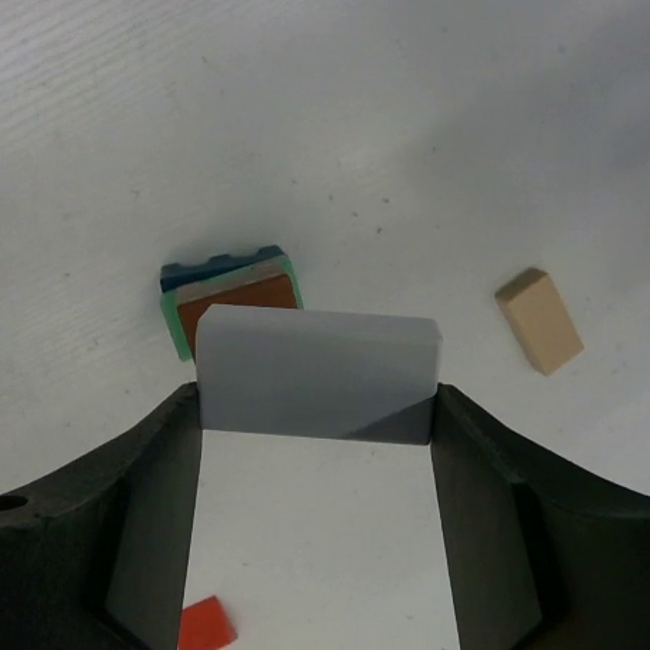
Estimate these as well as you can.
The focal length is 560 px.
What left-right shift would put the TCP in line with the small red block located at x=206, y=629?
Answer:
Left: 7.0 cm
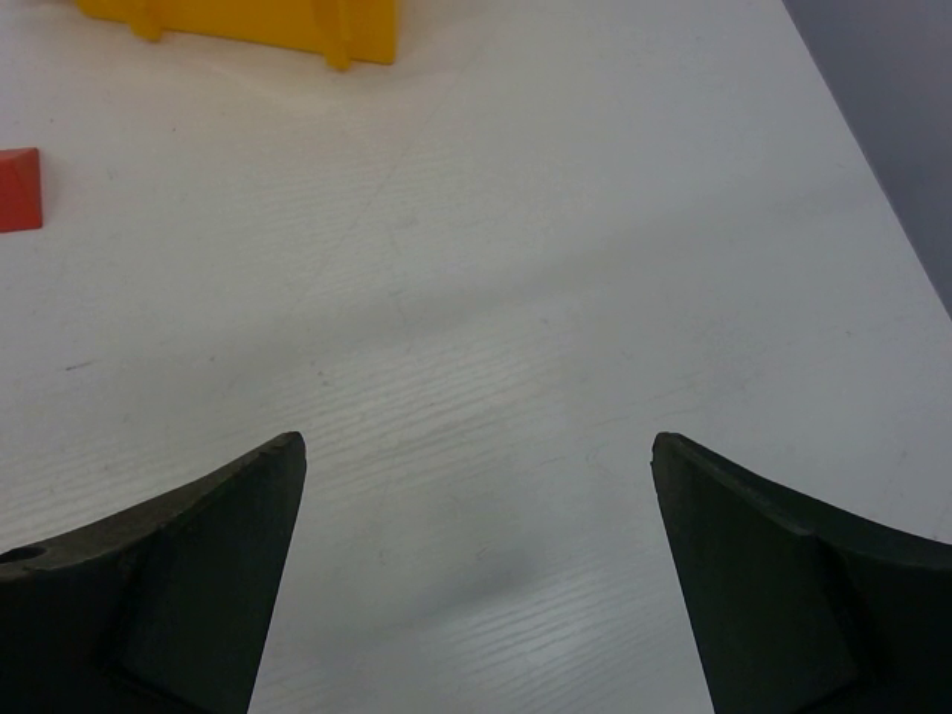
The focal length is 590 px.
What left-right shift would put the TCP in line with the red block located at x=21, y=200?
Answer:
Left: 19.2 cm
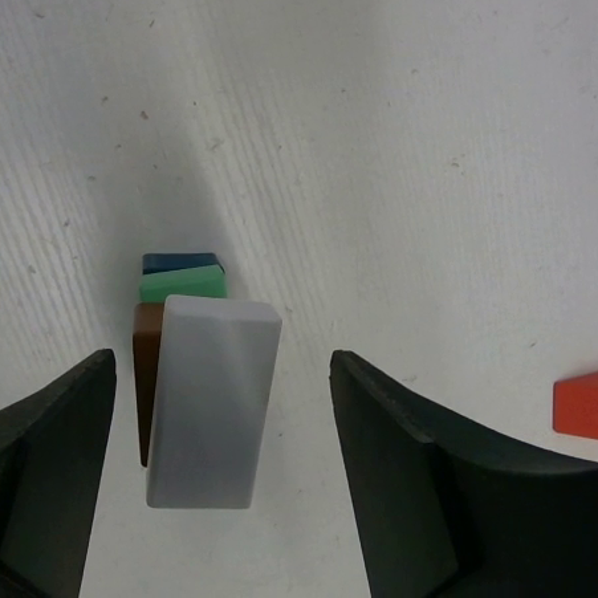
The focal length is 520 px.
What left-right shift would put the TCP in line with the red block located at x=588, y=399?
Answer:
Right: 18.0 cm
